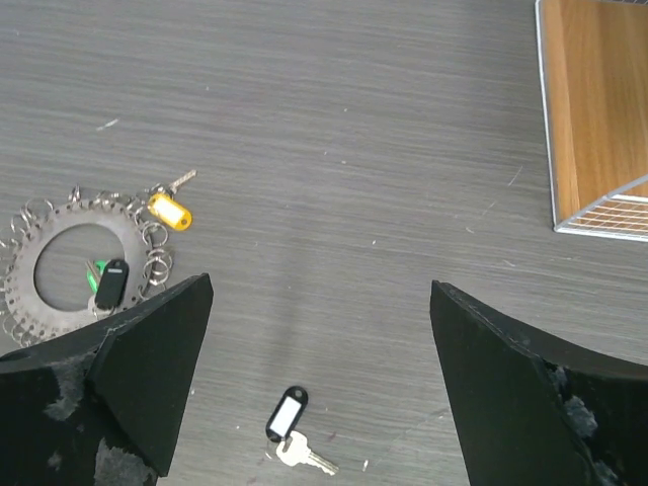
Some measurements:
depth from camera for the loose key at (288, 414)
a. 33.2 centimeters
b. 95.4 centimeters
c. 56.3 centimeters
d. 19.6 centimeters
a.
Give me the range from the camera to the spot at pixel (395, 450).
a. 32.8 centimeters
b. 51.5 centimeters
a.
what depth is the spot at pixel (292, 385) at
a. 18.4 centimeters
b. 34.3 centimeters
b.
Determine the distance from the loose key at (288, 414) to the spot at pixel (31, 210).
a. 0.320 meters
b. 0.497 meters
a.
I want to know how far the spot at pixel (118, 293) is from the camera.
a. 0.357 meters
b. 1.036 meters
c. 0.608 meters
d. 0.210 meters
a.
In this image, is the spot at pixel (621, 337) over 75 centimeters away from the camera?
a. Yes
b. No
b.
